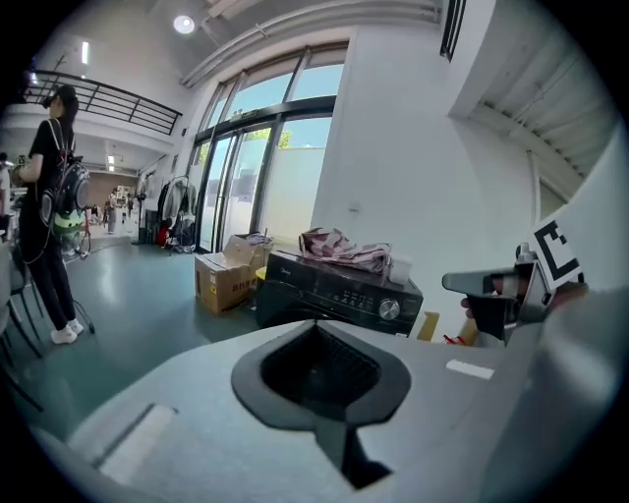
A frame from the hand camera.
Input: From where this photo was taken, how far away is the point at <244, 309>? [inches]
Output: 55.5
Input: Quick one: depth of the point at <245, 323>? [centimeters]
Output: 122.2
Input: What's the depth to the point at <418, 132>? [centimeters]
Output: 97.2
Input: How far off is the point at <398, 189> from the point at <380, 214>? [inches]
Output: 10.6
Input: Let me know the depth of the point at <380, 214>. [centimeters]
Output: 117.8
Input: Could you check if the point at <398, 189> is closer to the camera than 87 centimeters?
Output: No
